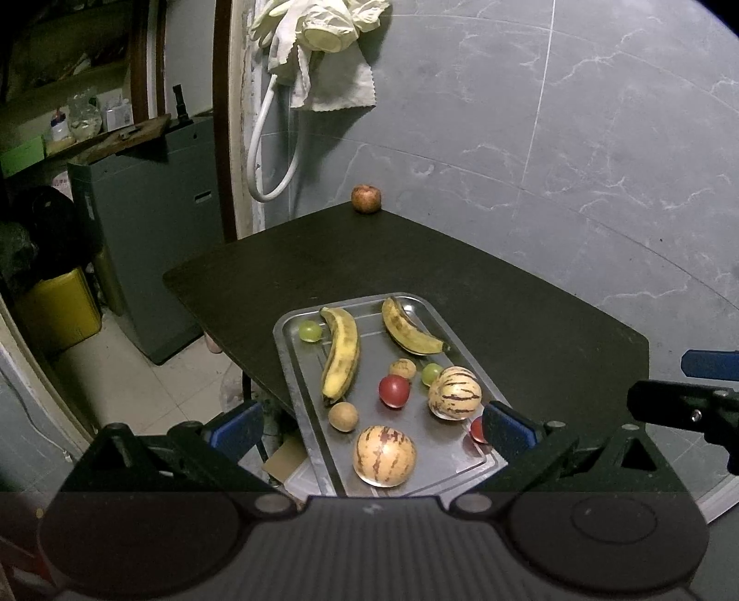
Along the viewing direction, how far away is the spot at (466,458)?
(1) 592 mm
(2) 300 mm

(2) 300 mm

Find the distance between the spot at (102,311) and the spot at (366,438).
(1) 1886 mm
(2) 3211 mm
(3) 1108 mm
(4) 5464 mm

(1) 1886 mm

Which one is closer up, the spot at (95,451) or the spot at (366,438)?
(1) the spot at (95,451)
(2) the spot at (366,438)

(1) the spot at (95,451)

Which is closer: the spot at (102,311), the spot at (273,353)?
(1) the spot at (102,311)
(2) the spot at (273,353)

(2) the spot at (273,353)

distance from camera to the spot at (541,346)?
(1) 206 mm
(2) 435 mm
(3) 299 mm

(2) 435 mm

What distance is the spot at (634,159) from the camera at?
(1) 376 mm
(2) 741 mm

(1) 376 mm

